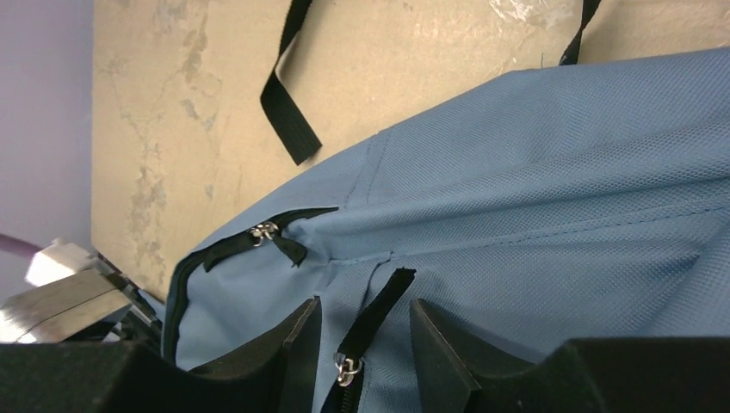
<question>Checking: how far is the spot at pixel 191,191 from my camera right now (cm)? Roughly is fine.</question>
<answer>42 cm</answer>
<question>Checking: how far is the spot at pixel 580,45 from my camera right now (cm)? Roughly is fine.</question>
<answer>19 cm</answer>
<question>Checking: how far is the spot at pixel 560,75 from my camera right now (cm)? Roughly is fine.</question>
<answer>14 cm</answer>
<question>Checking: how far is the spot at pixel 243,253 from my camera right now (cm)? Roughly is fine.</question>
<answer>24 cm</answer>
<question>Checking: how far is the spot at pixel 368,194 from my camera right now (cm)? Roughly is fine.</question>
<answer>18 cm</answer>
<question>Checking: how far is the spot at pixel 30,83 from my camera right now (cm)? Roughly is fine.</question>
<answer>52 cm</answer>
